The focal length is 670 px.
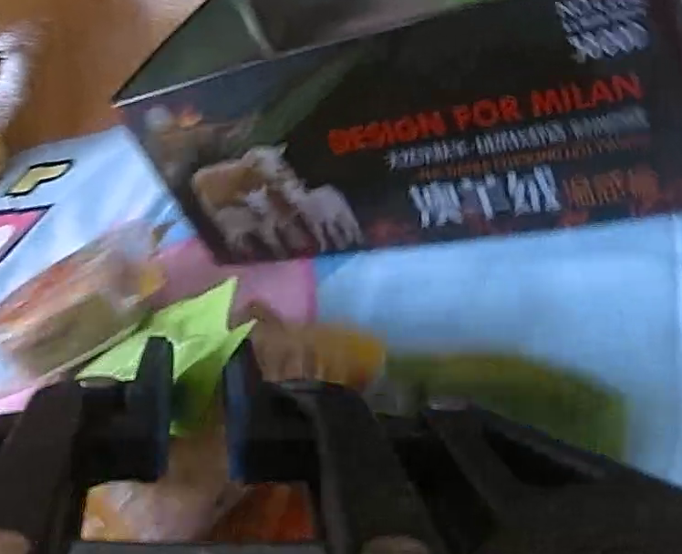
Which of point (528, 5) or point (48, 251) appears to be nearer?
point (528, 5)

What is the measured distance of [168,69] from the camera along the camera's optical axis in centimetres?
26.2

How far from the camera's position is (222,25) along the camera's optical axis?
299 millimetres

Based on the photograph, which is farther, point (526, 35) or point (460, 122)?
point (460, 122)

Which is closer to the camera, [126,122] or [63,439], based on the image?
[63,439]

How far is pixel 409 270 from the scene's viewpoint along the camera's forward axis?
0.23 meters

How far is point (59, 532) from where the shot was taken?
60mm

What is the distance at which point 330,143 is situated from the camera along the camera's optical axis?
215 millimetres

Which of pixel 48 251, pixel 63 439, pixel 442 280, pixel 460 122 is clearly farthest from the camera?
pixel 48 251

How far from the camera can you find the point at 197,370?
5.23 inches

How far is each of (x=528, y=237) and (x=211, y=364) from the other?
4.96 inches

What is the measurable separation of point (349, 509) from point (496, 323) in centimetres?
14.1

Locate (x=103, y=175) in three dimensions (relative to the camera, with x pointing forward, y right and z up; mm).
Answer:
(396, -145, 62)

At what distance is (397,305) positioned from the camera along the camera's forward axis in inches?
8.78

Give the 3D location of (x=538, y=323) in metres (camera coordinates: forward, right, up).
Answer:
(0.194, 0.058, -0.015)

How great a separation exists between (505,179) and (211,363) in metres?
0.12

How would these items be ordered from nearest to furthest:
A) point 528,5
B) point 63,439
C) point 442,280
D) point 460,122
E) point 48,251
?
point 63,439
point 528,5
point 460,122
point 442,280
point 48,251

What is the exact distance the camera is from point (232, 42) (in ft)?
1.00

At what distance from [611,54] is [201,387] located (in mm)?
133

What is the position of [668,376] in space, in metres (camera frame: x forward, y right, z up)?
(0.163, 0.087, -0.028)

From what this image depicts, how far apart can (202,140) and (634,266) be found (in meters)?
0.15

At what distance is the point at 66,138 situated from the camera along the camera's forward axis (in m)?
0.50

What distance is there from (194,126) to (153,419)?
6.11 inches
